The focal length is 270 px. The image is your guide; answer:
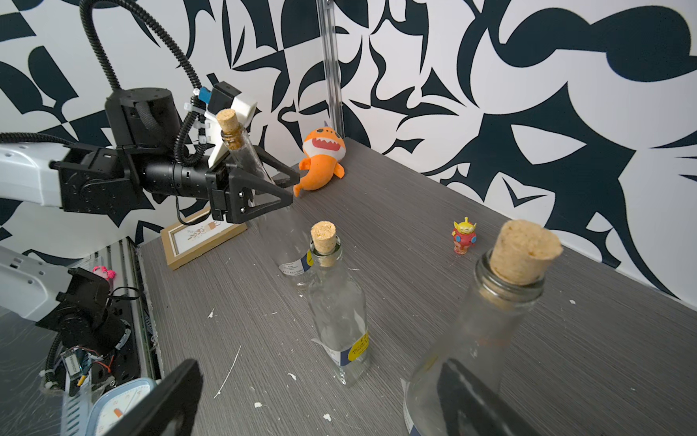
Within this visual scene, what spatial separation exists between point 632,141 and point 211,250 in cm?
78.9

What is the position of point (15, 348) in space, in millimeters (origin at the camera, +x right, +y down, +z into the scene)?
(-664, 243, 464)

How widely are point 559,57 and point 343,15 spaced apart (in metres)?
0.540

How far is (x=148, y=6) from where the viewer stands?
507mm

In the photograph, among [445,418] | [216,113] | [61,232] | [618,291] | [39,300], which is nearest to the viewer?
[445,418]

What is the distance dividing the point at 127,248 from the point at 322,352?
23.07 inches

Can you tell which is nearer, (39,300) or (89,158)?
(89,158)

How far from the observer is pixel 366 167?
811 mm

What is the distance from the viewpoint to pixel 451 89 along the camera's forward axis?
607 mm

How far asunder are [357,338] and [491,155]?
485 mm

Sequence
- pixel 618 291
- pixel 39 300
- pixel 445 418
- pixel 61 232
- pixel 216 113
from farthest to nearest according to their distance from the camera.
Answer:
pixel 61 232
pixel 618 291
pixel 39 300
pixel 216 113
pixel 445 418

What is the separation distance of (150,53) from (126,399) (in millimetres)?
612

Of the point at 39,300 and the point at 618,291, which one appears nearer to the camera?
the point at 39,300

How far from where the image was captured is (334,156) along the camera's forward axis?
73.1 centimetres

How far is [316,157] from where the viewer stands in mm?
709

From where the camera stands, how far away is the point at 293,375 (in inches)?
15.96

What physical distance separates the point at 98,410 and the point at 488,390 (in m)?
0.529

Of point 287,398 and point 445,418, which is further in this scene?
point 287,398

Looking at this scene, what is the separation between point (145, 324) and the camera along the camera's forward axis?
1.593 ft

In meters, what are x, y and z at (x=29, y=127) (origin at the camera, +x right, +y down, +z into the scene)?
(-0.626, -0.166, 0.462)

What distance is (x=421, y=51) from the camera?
24.43 inches

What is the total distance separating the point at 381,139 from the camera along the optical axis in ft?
2.742

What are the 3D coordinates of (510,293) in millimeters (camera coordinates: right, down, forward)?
(74, 32, 129)
